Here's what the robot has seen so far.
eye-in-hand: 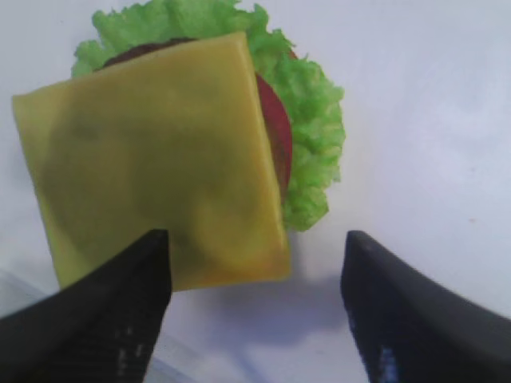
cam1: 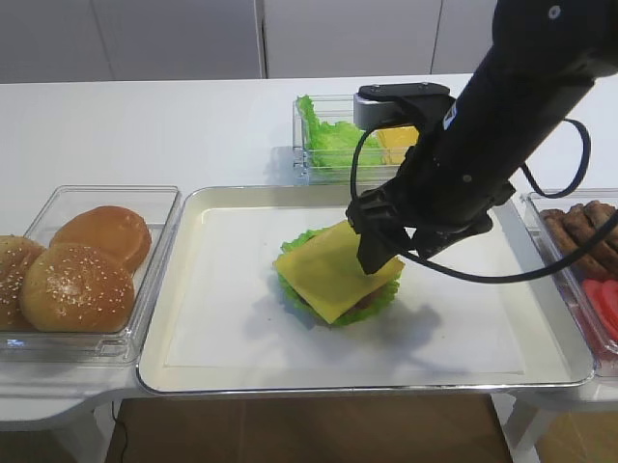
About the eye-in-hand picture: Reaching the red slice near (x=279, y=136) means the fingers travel 0.8 cm right, 3.2 cm up and 2.8 cm forward.
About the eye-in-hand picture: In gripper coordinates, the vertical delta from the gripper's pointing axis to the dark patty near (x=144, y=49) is 6.0 cm up.
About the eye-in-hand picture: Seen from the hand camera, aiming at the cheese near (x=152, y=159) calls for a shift up.
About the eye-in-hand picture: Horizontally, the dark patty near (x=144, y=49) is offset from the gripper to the left.
